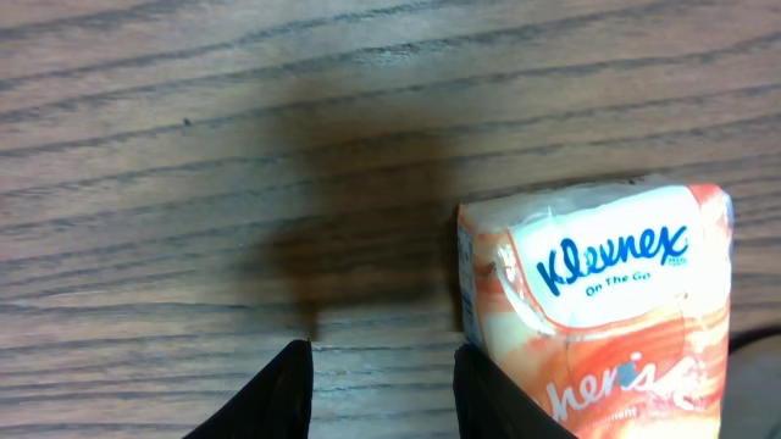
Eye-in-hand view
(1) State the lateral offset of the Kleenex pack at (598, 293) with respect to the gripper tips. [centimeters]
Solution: 4.4 cm to the right
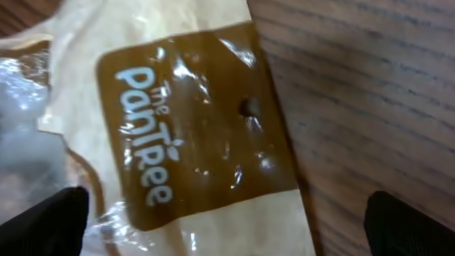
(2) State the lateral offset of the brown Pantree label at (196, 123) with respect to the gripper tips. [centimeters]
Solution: 1.3 cm to the left
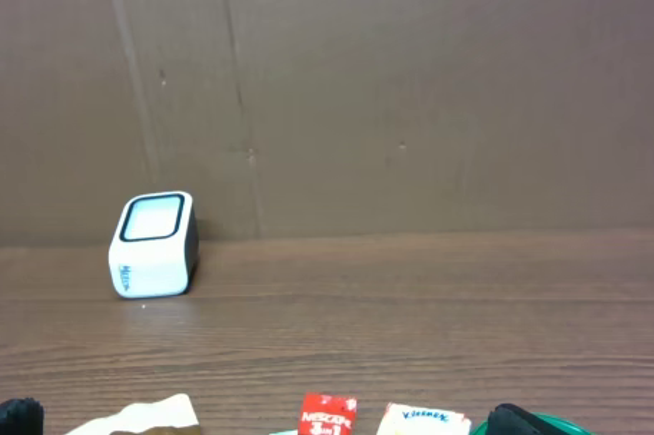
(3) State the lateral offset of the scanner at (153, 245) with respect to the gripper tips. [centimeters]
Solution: 12.8 cm to the left
